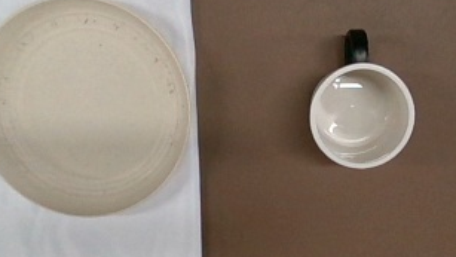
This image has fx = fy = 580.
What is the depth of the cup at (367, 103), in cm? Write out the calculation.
Real size ~ 10.2 cm
Edges: (335, 160), (387, 70)
Size in pixels = sqrt((387 - 335)**2 + (160 - 70)**2) = 104 px
Depth = focal length * real size / size in pixels = 580 * 10.2 / 104 = 56.9 cm
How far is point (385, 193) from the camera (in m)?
0.62
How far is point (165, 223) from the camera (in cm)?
63.4
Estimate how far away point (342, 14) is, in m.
0.58
